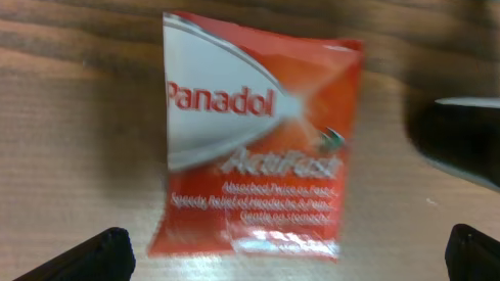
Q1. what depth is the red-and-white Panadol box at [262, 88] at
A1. About 10.9 cm.

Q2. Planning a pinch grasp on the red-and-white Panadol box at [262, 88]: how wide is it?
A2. That'd be about 6.0 cm.

